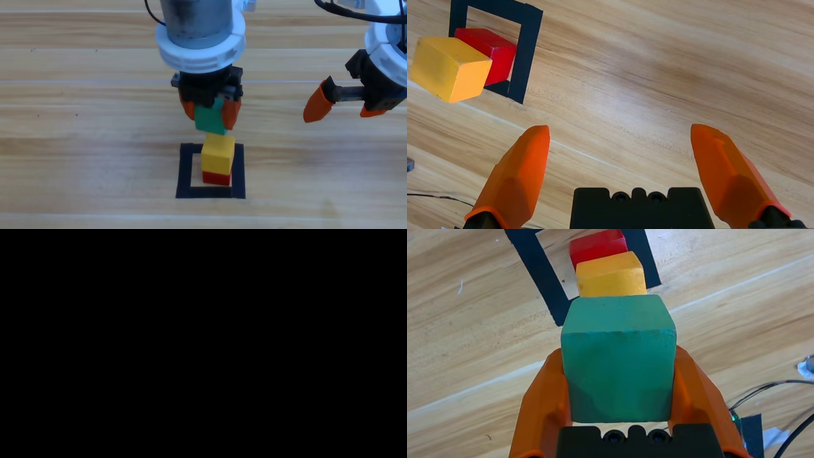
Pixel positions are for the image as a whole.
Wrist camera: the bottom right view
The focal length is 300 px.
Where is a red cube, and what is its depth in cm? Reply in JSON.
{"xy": [597, 246], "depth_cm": 20.6}
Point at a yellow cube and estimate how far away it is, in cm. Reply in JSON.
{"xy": [610, 275], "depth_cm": 17.6}
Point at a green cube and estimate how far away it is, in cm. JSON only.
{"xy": [617, 361], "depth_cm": 11.5}
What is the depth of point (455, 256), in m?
0.243
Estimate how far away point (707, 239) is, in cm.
24.7
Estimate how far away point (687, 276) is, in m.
0.263
